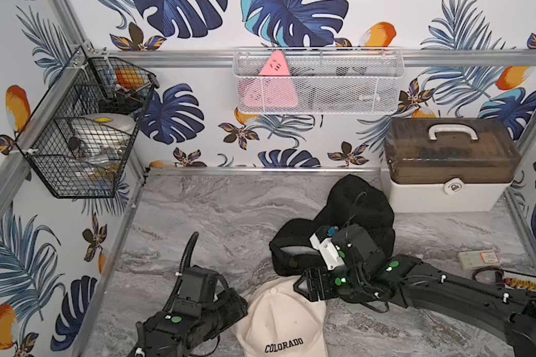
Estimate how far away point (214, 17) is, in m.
0.888
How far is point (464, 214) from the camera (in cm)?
113.0
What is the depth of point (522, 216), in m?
1.184
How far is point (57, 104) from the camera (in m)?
0.809
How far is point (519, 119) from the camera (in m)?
1.120
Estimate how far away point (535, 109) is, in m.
1.081
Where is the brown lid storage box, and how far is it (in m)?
(446, 164), 1.022 m
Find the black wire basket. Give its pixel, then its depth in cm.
(79, 146), 85.8 cm
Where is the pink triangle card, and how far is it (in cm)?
(274, 84), 93.7 cm
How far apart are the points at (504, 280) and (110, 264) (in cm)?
105.0
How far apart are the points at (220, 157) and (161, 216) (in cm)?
26.9
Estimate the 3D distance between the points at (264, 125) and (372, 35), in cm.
39.4
